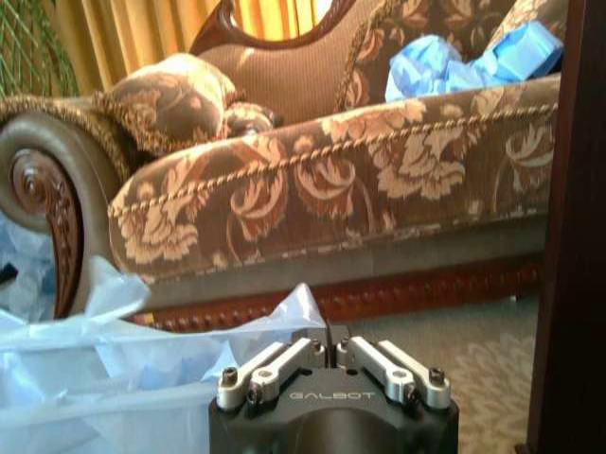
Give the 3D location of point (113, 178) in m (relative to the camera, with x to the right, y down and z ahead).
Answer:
(-0.508, -0.106, 0.805)

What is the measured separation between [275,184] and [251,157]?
7.6 centimetres

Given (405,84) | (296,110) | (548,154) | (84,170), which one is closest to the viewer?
(548,154)

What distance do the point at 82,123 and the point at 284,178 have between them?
53.4 cm

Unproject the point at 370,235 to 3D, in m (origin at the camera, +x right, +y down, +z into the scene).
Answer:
(0.144, 0.005, 0.687)

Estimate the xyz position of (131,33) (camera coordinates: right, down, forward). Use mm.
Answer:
(-1243, -1058, 2170)

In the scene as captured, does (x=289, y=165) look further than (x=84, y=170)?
No

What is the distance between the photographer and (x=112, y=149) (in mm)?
806

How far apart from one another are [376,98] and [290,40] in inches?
23.75

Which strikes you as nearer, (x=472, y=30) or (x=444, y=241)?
(x=444, y=241)

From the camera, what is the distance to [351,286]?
81.5 cm

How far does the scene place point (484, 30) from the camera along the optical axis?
116.2 centimetres

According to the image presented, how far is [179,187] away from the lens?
28.08 inches

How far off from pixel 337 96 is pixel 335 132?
651 millimetres

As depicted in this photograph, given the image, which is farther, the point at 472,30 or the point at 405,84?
the point at 472,30

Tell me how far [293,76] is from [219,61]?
0.377 meters

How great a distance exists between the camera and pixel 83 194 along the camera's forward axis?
0.782 m

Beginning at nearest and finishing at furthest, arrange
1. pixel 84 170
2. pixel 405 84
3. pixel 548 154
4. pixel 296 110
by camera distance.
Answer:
1. pixel 548 154
2. pixel 84 170
3. pixel 405 84
4. pixel 296 110

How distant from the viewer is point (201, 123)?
899 millimetres

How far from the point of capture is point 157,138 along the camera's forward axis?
2.664ft

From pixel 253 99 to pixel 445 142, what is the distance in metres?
1.029

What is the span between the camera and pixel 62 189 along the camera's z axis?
775 mm

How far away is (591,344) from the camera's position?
1.241 feet
